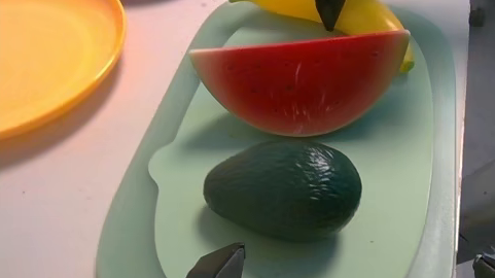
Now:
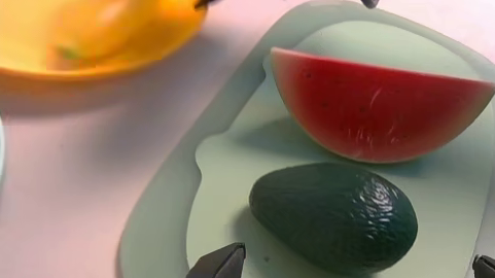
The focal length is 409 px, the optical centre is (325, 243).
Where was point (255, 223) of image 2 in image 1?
[215, 216]
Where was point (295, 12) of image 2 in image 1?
[216, 13]
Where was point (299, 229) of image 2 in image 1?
[250, 209]
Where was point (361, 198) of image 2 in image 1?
[297, 165]
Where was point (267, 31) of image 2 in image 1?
[192, 37]
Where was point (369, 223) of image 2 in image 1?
[311, 186]
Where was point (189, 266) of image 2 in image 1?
[164, 270]
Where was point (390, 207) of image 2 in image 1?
[327, 167]
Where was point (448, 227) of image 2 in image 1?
[401, 177]
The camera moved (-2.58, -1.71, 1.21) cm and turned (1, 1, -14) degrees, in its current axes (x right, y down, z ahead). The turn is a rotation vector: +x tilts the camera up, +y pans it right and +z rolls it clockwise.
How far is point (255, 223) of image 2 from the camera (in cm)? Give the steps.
Match in image 1: (215, 216)
Lens distortion: small
Corrected for the turn = (215, 216) rotated by (-1, -1, 14) degrees = (217, 196)
Disparity in x = 217 - 255 = -38 px
Pixels from centre = 217 - 325 = -108 px
Depth = (focal length * move right - pixels from centre * move ahead) / disparity = (409 * (-2.58) - (-108) * 1.21) / (-38) = (-1055.22 - (-130.68)) / (-38) = -924.54 / (-38) = 24.3 cm
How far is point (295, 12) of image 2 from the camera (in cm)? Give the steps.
Match in image 1: (216, 13)
Lens distortion: small
Corrected for the turn = (216, 13) rotated by (-1, -1, 14) degrees = (267, 1)
Disparity in x = 267 - 295 = -28 px
Pixels from centre = 267 - 325 = -58 px
Depth = (focal length * move right - pixels from centre * move ahead) / disparity = (409 * (-2.58) - (-58) * 1.21) / (-28) = (-1055.22 - (-70.18)) / (-28) = -985.04 / (-28) = 35.2 cm
